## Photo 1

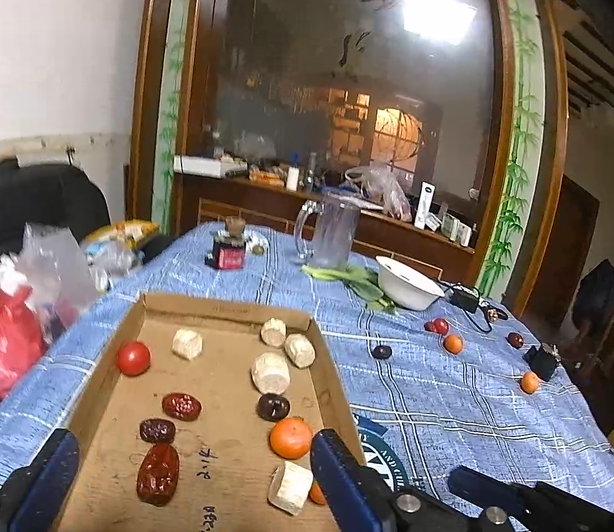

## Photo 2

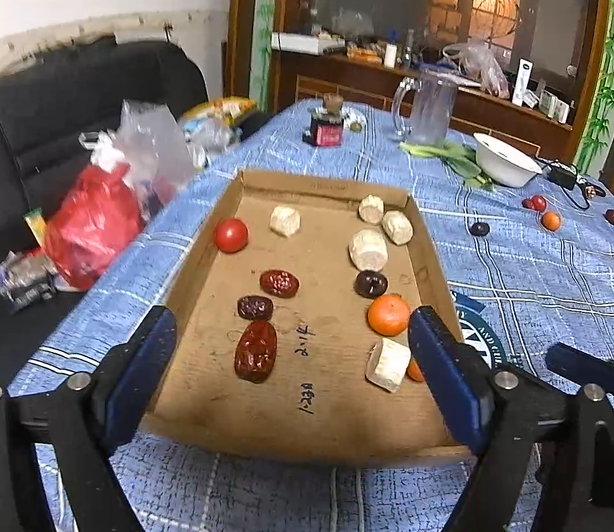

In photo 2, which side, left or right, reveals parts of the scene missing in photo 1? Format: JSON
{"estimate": "left"}
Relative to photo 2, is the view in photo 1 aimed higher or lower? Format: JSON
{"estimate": "higher"}
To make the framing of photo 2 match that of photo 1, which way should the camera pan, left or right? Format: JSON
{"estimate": "right"}
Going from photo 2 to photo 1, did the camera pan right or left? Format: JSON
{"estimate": "right"}
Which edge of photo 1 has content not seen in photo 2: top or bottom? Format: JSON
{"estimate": "top"}
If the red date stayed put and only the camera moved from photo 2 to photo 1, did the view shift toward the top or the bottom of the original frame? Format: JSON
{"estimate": "the top"}
